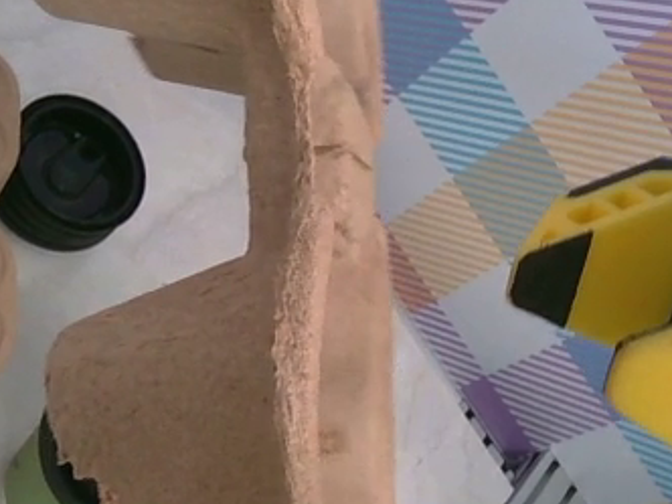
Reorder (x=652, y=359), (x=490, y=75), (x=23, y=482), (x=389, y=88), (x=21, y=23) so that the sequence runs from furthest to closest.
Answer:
(x=389, y=88) > (x=490, y=75) > (x=21, y=23) > (x=23, y=482) > (x=652, y=359)

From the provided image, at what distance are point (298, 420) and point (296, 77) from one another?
0.129ft

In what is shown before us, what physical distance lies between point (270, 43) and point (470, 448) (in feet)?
2.10

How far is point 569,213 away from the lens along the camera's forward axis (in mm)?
225

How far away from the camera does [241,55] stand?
9.8 cm

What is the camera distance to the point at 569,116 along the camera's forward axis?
0.65 m

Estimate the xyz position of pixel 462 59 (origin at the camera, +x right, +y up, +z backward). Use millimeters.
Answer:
(105, 160, -680)

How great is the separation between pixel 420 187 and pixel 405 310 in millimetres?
123

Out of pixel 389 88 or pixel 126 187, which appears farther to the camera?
pixel 389 88

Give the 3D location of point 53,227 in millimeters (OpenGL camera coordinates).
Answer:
(-171, 14, -478)

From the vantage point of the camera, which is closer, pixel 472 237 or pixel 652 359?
pixel 652 359

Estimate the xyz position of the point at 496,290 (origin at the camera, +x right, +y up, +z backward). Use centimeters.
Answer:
(14.7, -3.6, -73.4)

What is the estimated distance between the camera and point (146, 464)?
0.11m

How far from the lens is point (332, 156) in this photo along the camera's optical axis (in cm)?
9.6

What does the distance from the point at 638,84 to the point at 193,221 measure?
1.149ft

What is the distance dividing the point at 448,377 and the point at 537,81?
0.30 meters

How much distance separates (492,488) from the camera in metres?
0.68

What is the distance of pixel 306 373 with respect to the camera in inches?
3.29

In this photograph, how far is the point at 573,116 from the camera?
644 mm

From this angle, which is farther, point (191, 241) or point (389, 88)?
point (389, 88)

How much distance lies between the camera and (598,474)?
2.424 ft

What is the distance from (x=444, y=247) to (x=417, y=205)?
0.05 m

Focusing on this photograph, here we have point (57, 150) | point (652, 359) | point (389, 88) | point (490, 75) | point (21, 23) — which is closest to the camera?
point (652, 359)
